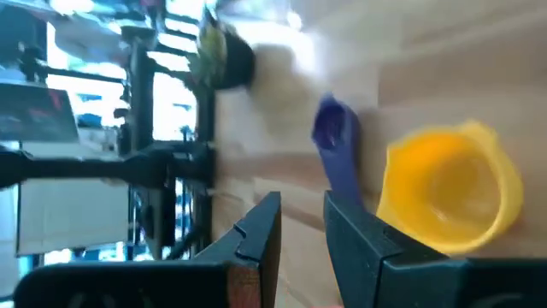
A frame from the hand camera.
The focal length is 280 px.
### How far off are the gripper fingertips from the yellow cup seen at column 449, row 192?
Roughly 0.137m

